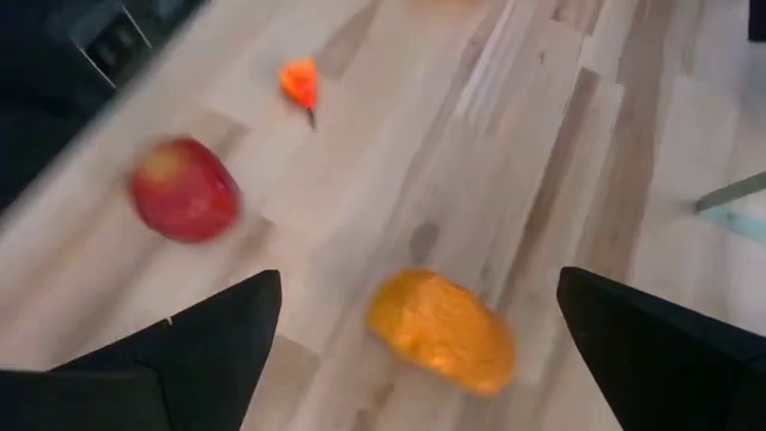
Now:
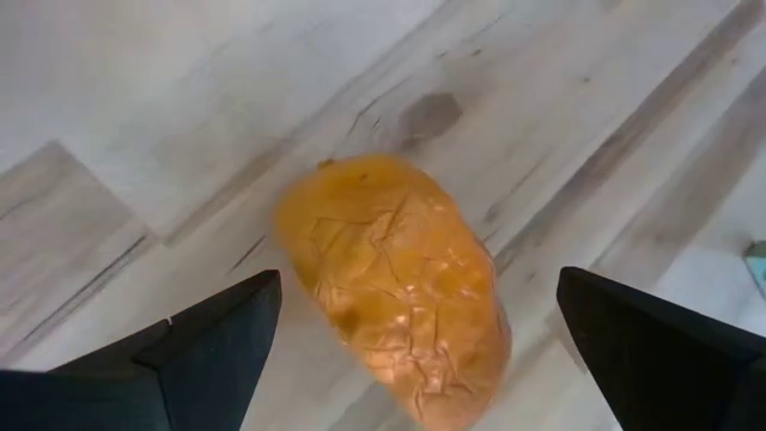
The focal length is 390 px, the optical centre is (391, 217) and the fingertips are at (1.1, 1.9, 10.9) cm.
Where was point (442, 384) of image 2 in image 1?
[475, 363]
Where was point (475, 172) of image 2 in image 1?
[462, 255]
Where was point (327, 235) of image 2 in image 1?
[389, 313]
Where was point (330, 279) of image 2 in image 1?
[398, 332]
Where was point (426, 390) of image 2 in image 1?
[467, 368]
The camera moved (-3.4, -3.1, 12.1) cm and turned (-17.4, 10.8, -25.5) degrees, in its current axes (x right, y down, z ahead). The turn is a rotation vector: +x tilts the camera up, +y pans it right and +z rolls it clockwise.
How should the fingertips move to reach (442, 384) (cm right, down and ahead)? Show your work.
In image 1: (475, 363)
Lens distortion: small
Corrected for the turn = (475, 363) rotated by (17.4, -10.8, 25.5) degrees = (359, 245)
Disparity in y = 245 - 384 = -139 px
Pixels from centre = 245 - 217 = 28 px
Depth = (focal length * move down - pixels from centre * move ahead) / disparity = (390 * (-3.1) - 28 * 12.1) / (-139) = (-1209 - 338.8) / (-139) = -1547.8 / (-139) = 11.1 cm
Right of the camera = (x - centre x) * depth / focal length = (442 - 391) * 11.1 / 390 = 1.5 cm
Down from the camera = (y - centre y) * depth / focal length = (384 - 217) * 11.1 / 390 = 4.8 cm
From the fingertips = (right, down, depth) - fingertips = (1.5, 4.8, 11.1) - (1.1, 1.9, 10.9) = (0.4, 2.9, 0.2) cm
Between the fingers? no
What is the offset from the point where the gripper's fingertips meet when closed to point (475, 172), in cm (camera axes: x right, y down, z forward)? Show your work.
In image 1: (462, 255)
Lens distortion: small
Corrected for the turn = (462, 255) rotated by (17.4, -10.8, 25.5) degrees = (393, 150)
Disparity in x = 393 - 475 = -82 px
Pixels from centre = 393 - 391 = 2 px
Depth = (focal length * move right - pixels from centre * move ahead) / disparity = (390 * (-3.4) - 2 * 12.1) / (-82) = (-1326 - 24.2) / (-82) = -1350.2 / (-82) = 16.5 cm
Right of the camera = (x - centre x) * depth / focal length = (475 - 391) * 16.5 / 390 = 3.6 cm
Down from the camera = (y - centre y) * depth / focal length = (172 - 217) * 16.5 / 390 = -1.9 cm
From the fingertips = (right, down, depth) - fingertips = (3.6, -1.9, 16.5) - (1.1, 1.9, 10.9) = (2.5, -3.8, 5.6) cm
Between the fingers? no
